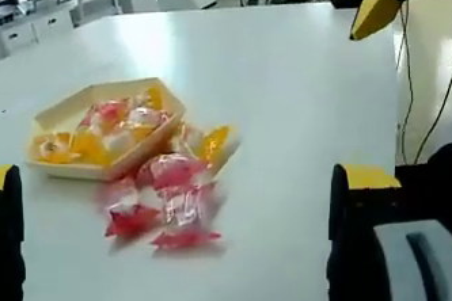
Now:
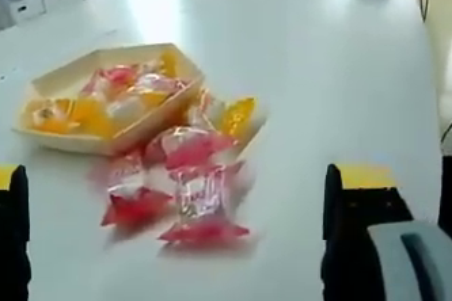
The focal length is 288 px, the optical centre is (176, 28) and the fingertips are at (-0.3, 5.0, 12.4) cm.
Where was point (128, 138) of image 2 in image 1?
[122, 166]
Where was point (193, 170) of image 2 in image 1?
[176, 189]
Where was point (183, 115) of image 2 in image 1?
[168, 144]
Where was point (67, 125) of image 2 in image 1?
[69, 156]
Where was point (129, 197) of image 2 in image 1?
[126, 212]
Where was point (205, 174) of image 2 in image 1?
[185, 192]
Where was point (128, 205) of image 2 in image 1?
[125, 219]
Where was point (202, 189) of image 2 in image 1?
[182, 203]
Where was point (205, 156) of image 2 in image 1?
[186, 178]
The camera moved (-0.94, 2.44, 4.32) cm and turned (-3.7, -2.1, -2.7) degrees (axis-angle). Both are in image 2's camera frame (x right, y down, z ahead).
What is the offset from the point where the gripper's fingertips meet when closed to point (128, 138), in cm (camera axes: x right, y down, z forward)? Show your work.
Same point in image 1: (122, 166)
Lens distortion: too large to triangulate
Depth ~ 20.3 cm
Right of the camera ~ -3.6 cm
Down from the camera ~ 8.4 cm
Offset = (right, down, depth) - fingertips = (-3.6, 8.4, 20.3) - (-0.3, 5.0, 12.4) = (-3.3, 3.4, 7.9) cm
Would the fingertips close on that exact spot? no
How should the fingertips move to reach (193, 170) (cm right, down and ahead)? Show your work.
Same point in image 1: (176, 189)
Lens distortion: too large to triangulate
Depth ~ 16.6 cm
Right of the camera ~ 1.1 cm
Down from the camera ~ 9.0 cm
Offset = (right, down, depth) - fingertips = (1.1, 9.0, 16.6) - (-0.3, 5.0, 12.4) = (1.4, 4.0, 4.2) cm
Would the fingertips close on that exact spot? no
